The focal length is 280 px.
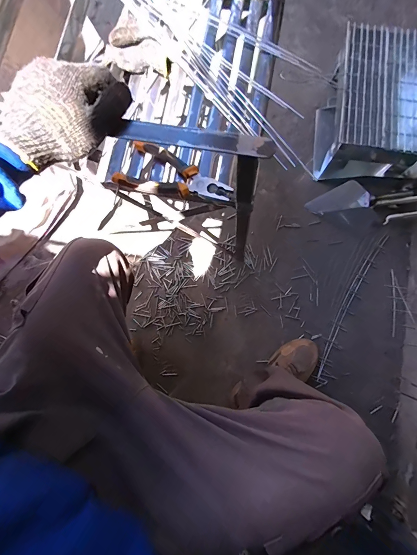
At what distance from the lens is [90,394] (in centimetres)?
38.6

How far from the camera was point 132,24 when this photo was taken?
19.94 inches

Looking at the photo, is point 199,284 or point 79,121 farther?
point 199,284

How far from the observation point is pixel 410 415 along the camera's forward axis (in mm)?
734

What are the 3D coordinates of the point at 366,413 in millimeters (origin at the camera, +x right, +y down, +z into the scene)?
(445, 383, 798)

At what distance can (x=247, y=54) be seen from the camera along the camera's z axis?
0.513m

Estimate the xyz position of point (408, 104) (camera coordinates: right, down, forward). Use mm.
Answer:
(554, -479, 783)

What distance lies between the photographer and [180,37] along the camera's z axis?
0.522 metres

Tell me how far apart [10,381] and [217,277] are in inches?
22.57

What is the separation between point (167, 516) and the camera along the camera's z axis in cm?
32.2

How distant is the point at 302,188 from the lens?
919 mm

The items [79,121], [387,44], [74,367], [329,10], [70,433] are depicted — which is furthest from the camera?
[329,10]

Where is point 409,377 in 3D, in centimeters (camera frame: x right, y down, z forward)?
(54.2, 27.0, 76.4)

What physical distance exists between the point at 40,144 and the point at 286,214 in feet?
2.383

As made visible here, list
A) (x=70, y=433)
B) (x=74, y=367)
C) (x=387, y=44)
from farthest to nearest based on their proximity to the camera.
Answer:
(x=387, y=44), (x=74, y=367), (x=70, y=433)

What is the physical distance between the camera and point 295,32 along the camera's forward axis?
101.5cm

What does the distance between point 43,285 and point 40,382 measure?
0.148 meters

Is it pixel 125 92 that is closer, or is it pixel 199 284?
pixel 125 92

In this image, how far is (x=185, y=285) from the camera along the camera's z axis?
2.838ft

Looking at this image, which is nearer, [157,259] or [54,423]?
[54,423]

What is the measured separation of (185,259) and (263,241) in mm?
251

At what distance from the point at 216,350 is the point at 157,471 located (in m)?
0.488

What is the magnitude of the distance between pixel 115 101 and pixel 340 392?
34.45 inches
